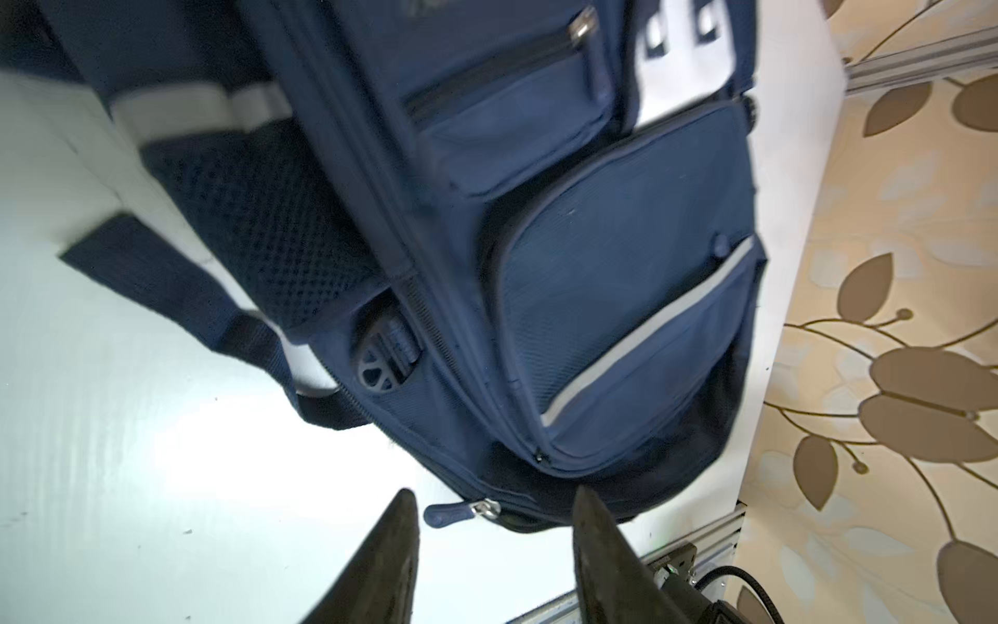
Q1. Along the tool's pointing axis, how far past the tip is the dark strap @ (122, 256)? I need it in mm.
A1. ~71 mm

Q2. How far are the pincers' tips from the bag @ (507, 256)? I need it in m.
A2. ~0.095 m

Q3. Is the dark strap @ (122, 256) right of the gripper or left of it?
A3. Left

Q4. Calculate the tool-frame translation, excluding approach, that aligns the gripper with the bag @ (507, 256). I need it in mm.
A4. Right: 6 mm, then up: 38 mm

